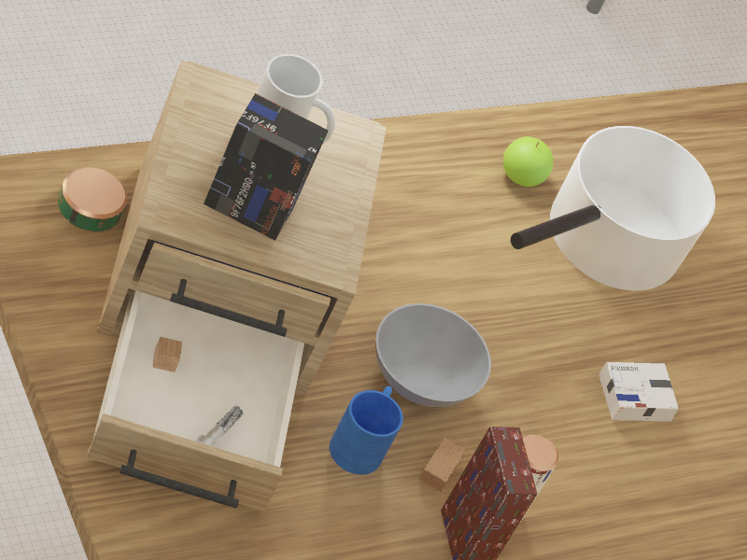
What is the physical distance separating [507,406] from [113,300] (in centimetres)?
54.1

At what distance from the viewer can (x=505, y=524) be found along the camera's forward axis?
327.7 cm

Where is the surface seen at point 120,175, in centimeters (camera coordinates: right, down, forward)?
(-32.9, -13.6, 359.0)

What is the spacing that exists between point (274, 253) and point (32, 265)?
13.51 inches

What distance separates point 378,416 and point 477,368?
178mm

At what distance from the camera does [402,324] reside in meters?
3.539

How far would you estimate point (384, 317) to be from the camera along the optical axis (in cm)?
350.2

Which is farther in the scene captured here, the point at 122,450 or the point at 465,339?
the point at 465,339

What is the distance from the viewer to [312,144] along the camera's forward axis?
3.224 meters

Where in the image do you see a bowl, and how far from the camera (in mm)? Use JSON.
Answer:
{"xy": [431, 355], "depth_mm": 3556}

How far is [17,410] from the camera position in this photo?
13.831 feet

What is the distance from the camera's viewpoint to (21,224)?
11.440 ft

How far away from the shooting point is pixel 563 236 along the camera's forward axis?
147.26 inches

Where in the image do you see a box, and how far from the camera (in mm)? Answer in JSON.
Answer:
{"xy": [638, 391], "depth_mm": 3595}

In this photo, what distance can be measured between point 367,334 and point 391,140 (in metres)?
0.352

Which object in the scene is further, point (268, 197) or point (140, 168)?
point (140, 168)

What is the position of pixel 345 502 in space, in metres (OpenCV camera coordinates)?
(-0.035, 0.273, 3.372)

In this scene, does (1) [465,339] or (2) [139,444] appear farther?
(1) [465,339]

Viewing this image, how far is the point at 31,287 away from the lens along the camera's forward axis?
3428mm
